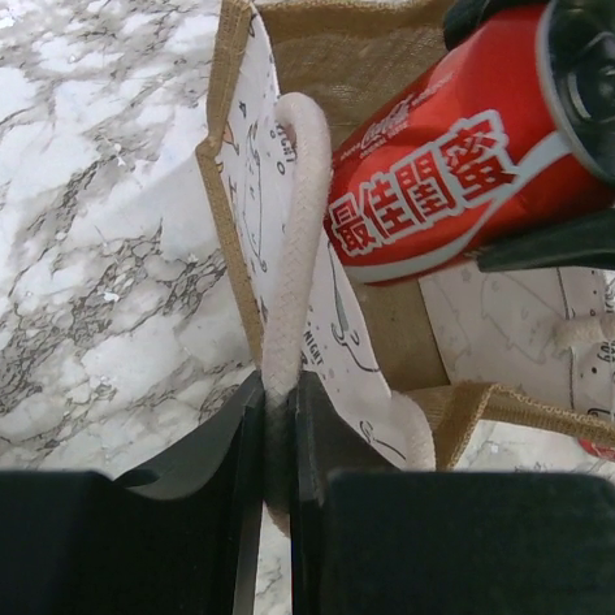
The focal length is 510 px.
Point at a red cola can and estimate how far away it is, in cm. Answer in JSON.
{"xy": [545, 116], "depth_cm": 12.0}
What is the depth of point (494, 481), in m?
0.034
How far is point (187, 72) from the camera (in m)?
0.337
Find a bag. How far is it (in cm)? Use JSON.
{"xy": [346, 55], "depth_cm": 24.8}
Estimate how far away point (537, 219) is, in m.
0.136
